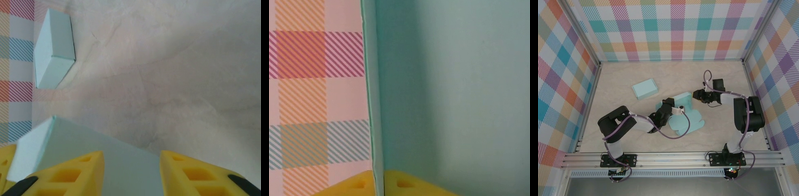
### How far away does the surface at (343, 92) sit from the point where this was shot? Use mm. Answer in a sentence.
I'd estimate 522 mm.

### What's the range from the camera to the surface at (323, 42)? Use mm. Tell me briefly.
Approximately 493 mm.

### If you stretched a string from the surface at (354, 80) straight to the surface at (332, 7), how long would it be? Use mm. Answer in a sentence.
My estimate is 145 mm.

### Estimate the distance between the camera and the surface at (332, 7). Use mm. Tell me briefly.
488 mm, roughly.

### How far apart are the surface at (323, 42) and the surface at (329, 32) in real space, point to point? Use mm. Tell me briefly.
Around 23 mm, point to point.

### Estimate the true distance between the surface at (272, 53) and the surface at (343, 92). Use mm. Answer in a sentence.
I get 150 mm.

### Please tell me the depth of the surface at (353, 80) as seen from the camera. Use mm. Answer in a sentence.
That's 525 mm.

